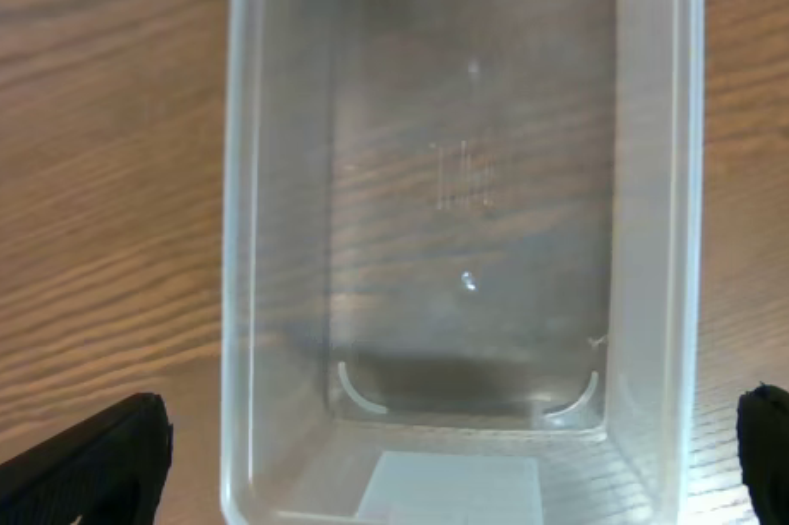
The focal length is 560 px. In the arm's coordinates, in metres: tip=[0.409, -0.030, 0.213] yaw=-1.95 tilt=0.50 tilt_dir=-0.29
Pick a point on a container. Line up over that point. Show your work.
Container: at (462, 184)
Spot straight below the gripper: (488, 291)
Gap right in the picture ≈ -0.015 m
Gap up in the picture ≈ 0.061 m
Picture right, in the arm's axes = (cos(yaw), sin(yaw)) = (cos(-1.95), sin(-1.95)) = (-0.370, -0.929)
Picture up, in the arm's axes = (-sin(yaw), cos(yaw)) = (0.929, -0.370)
Move = gap right * picture right + gap up * picture up = -0.015 * (-0.370, -0.929) + 0.061 * (0.929, -0.370) = (0.062, -0.009) m
Target = tip + move = (0.409, -0.030) + (0.062, -0.009) = (0.471, -0.039) m
Length of the move = sqrt(0.062^2 + (-0.009)^2) = 0.063 m
Lined up before moving (within 0.02 m)? 0.063 >= 0.02, so no
